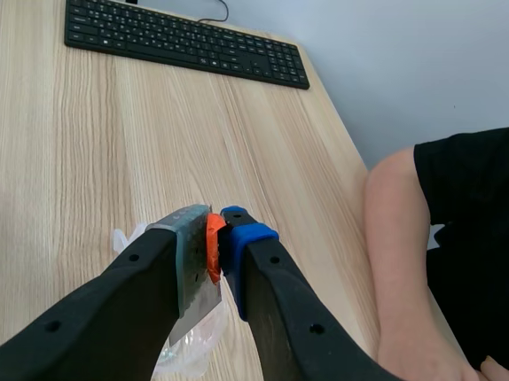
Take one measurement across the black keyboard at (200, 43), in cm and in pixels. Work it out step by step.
Actual size ≈ 40.7 cm
Edges: (65, 19), (301, 62)
Apparent size = √((301 − 65)² + (62 − 19)²) = 240 px
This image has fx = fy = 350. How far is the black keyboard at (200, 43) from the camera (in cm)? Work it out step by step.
Depth = focal length × actual size / apparent size = 350 × 40.7 / 240 = 59.4 cm
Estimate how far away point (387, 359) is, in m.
0.38
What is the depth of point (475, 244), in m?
0.48
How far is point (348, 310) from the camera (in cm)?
42.4
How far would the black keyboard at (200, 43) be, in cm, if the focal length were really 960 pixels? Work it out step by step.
Depth = focal length × actual size / apparent size = 960 × 40.7 / 240 = 162.8 cm
